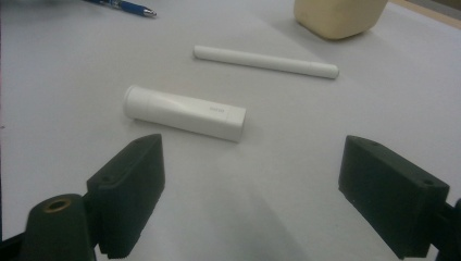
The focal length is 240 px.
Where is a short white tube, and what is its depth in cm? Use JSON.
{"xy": [185, 112], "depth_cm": 17.0}
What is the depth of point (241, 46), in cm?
26.8
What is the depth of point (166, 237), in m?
0.135
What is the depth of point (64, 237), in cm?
5.0
